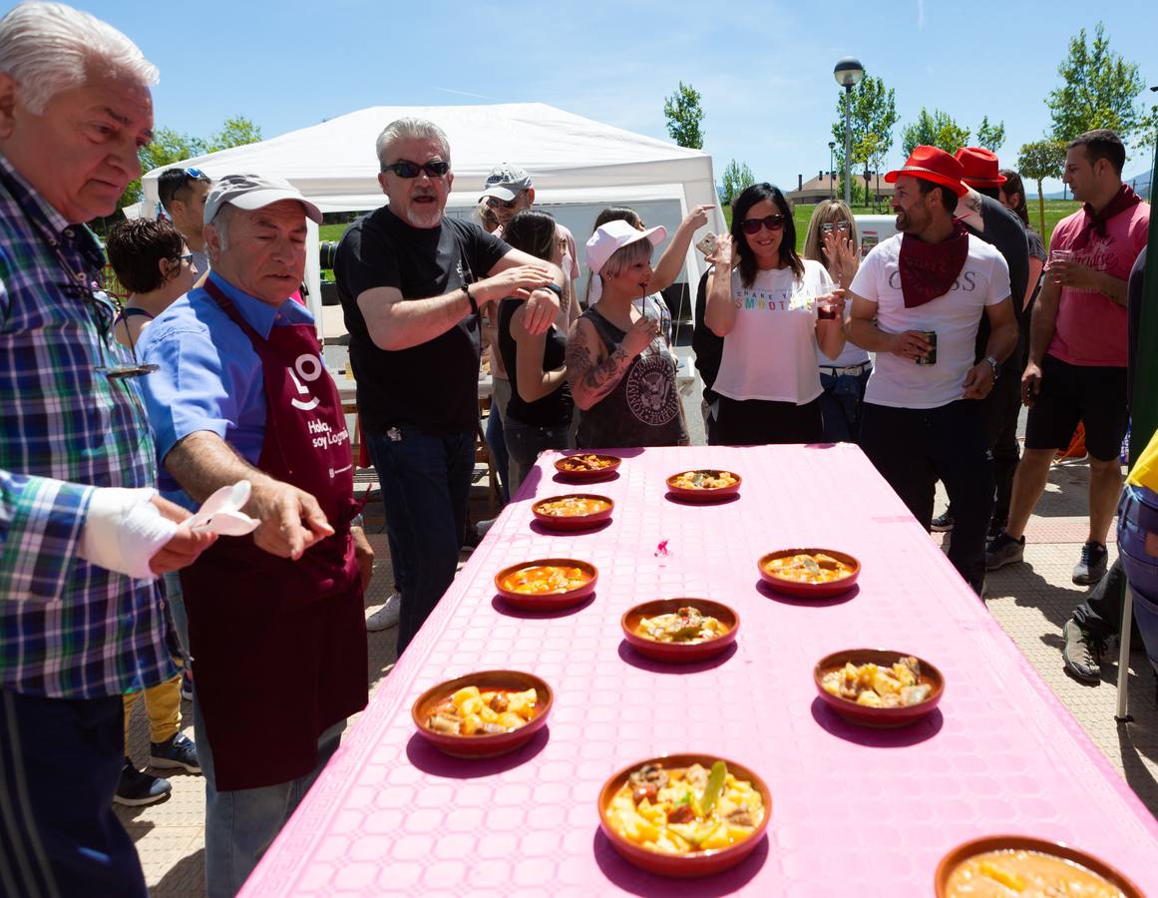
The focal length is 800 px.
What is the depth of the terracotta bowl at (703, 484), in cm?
257.6
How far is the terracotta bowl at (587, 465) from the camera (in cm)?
286.5
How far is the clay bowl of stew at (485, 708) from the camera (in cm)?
132.7
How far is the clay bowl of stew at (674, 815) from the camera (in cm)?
99.9
